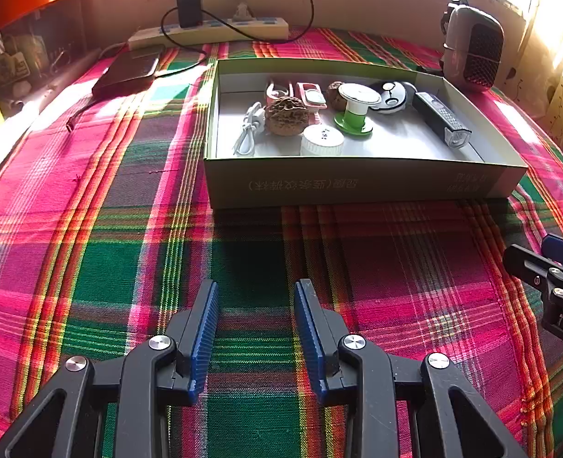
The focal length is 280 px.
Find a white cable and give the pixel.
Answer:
(249, 131)

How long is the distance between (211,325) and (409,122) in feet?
0.779

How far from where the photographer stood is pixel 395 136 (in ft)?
0.705

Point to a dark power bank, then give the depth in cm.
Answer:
(129, 71), 25.5 cm

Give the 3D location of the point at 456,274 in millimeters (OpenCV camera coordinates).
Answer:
(102, 27, 141)

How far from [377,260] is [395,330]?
0.038 metres

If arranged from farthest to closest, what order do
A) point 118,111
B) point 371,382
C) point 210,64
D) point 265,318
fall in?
1. point 210,64
2. point 118,111
3. point 265,318
4. point 371,382

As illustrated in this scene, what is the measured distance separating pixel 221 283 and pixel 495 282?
0.535 ft

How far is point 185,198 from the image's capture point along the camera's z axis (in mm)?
161

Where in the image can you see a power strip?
(209, 32)

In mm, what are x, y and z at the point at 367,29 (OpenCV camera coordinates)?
(189, -406, 462)

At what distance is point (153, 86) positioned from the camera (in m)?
0.251

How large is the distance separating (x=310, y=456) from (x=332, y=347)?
2.19 inches

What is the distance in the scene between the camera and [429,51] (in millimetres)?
455

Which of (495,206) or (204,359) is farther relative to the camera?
(495,206)

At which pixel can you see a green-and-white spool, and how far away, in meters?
(354, 106), 0.193 meters

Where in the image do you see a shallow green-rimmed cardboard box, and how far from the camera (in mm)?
(366, 184), 152 mm

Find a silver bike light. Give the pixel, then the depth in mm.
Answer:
(442,120), 206 mm

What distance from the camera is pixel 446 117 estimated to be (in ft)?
0.673

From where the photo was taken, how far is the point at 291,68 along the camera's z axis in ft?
0.741

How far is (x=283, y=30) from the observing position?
35.8 centimetres

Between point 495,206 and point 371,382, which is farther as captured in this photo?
point 495,206

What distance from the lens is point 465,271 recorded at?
142 millimetres
